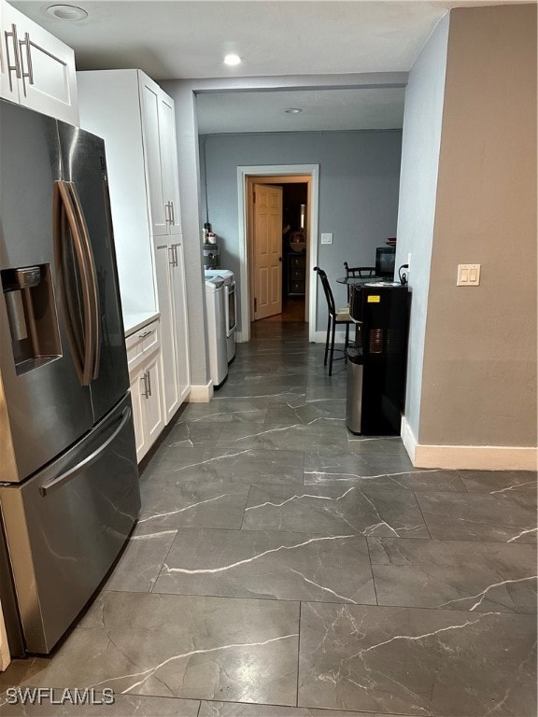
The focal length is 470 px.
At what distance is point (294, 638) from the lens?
163 cm

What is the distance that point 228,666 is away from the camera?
5.03 feet

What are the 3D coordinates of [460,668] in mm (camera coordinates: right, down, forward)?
(619, 1006, 1515)

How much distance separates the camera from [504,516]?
2291 mm

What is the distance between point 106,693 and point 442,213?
2481 mm

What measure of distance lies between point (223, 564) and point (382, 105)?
4025 millimetres

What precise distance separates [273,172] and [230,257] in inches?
43.5

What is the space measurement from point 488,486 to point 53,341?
2295 millimetres

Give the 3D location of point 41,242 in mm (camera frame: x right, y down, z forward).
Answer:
(-702, -359, 1442)

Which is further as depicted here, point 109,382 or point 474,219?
point 474,219

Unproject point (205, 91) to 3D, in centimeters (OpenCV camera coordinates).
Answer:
(-45, -191, 333)

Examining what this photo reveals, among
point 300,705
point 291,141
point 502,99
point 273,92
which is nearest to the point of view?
point 300,705

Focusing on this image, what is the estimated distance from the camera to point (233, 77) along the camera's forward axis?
323cm

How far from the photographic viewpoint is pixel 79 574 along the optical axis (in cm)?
168

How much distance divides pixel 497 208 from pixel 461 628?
1938mm

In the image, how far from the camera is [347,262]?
560 centimetres

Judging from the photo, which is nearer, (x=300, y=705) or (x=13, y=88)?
(x=300, y=705)

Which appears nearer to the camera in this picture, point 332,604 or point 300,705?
point 300,705

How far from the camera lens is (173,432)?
10.8ft

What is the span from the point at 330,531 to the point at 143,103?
2.57 meters

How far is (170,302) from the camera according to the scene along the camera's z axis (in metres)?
3.23

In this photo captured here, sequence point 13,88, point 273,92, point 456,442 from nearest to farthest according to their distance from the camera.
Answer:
point 13,88
point 456,442
point 273,92

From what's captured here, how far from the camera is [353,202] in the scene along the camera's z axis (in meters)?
5.43
